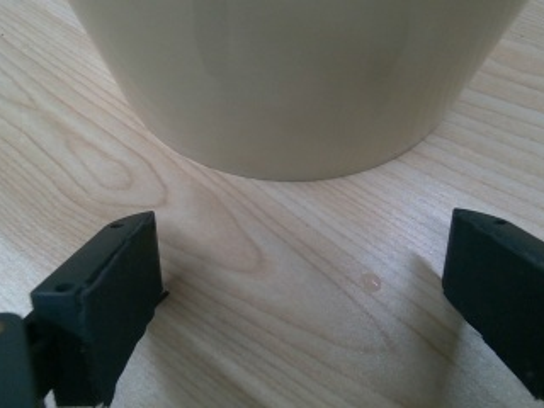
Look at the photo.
How far from point [140, 223] is the canister seen at [294, 77]?
1) 132 mm
2) 76 mm
3) 25 mm
4) 44 mm

4

depth from camera for the canister seen at [294, 77]
1) 35 mm
2) 16 mm
3) 76 mm

3

From the camera, how far is point [322, 300]?
1) 99 mm
2) 193 mm

1

Is point [77, 177] less than 50 mm from the camera?
1) Yes
2) No

2

Which is nearer to us in this shot, point [215, 141] or point [140, 223]?
1) point [215, 141]
2) point [140, 223]

2

